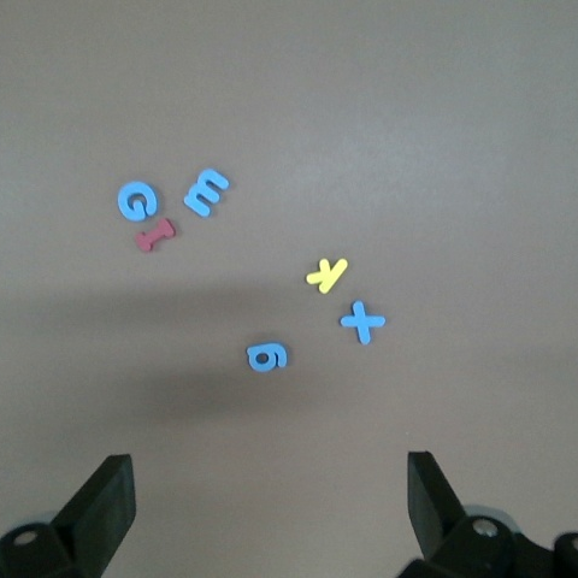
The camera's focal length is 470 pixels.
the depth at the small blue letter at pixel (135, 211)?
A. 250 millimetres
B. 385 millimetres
B. 385 millimetres
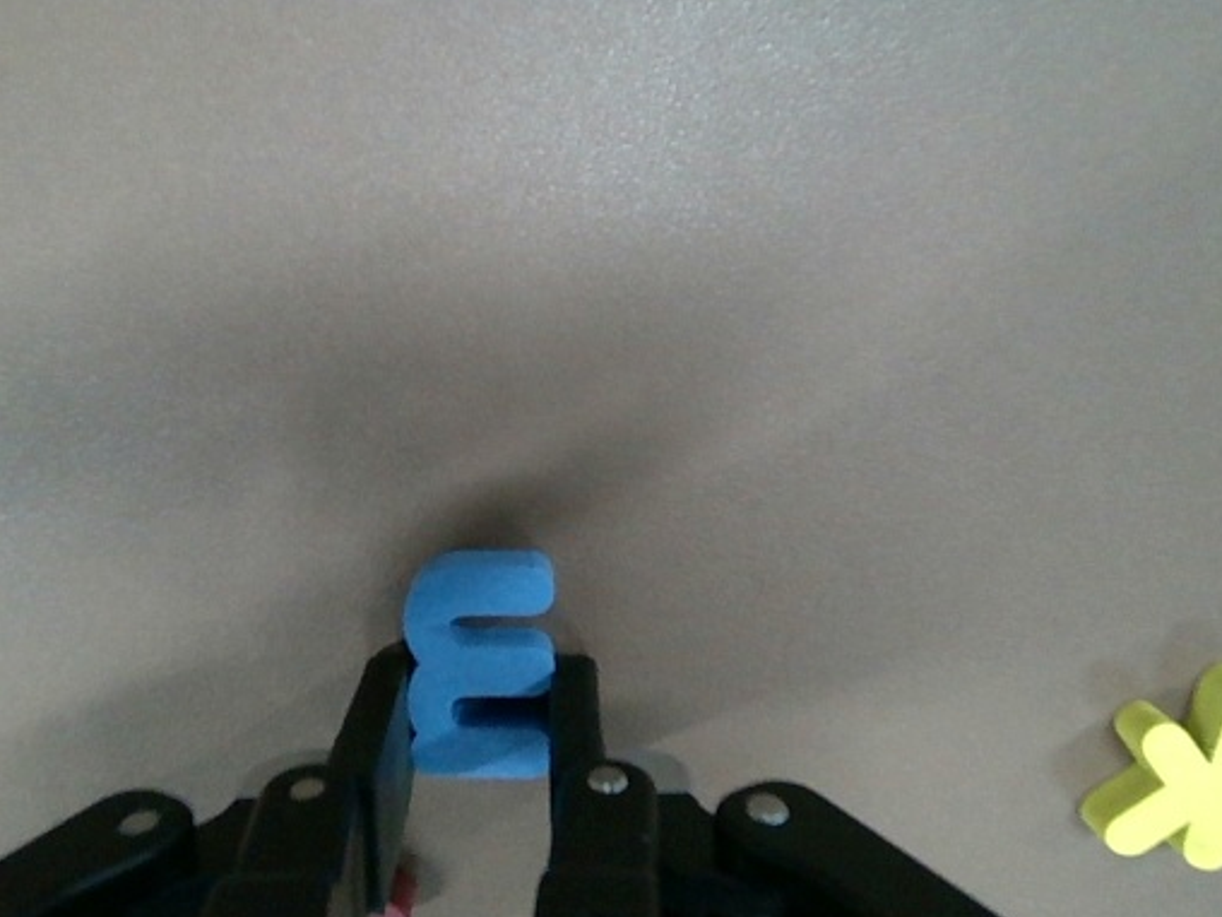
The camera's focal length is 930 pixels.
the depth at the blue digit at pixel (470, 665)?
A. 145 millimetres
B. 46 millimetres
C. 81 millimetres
A. 145 millimetres
